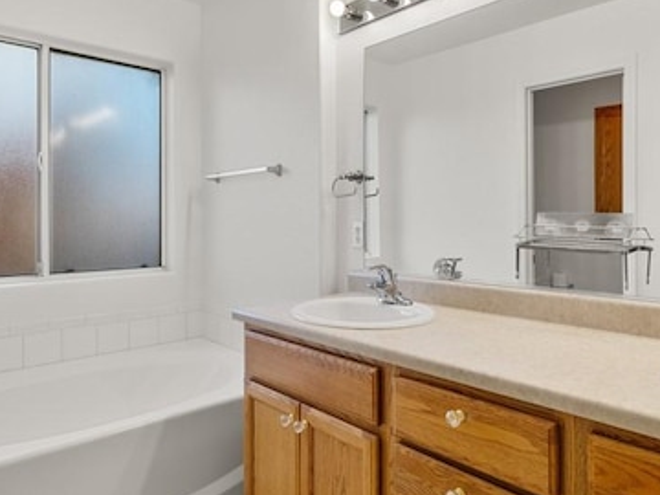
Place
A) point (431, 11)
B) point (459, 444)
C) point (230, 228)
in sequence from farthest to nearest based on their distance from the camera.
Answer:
point (230, 228)
point (431, 11)
point (459, 444)

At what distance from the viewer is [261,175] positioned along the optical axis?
2599 mm

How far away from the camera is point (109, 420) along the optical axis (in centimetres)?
260

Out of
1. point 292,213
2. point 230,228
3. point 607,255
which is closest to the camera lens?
point 607,255

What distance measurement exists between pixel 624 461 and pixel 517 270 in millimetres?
885

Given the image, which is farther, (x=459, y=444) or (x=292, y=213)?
(x=292, y=213)

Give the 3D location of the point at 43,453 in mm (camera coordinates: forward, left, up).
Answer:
(1787, 890, -641)

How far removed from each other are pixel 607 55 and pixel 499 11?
40cm

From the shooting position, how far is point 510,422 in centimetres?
103

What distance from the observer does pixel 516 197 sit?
1.70m

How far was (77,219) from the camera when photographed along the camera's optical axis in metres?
2.84

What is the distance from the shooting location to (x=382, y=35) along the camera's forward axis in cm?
209

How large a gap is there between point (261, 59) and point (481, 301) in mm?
1600

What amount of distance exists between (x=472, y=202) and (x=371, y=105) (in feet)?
2.14

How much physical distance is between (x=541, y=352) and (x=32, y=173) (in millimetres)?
2494

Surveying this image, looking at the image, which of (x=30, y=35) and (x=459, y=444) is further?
(x=30, y=35)

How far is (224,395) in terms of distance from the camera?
7.32 ft

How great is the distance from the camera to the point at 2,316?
254cm

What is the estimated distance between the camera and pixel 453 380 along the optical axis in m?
1.14

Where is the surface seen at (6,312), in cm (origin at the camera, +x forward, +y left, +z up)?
(254, 144, -29)

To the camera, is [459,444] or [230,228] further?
[230,228]

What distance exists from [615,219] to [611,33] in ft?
1.73

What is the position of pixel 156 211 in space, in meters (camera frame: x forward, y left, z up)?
(3.10, 0.97, 0.21)
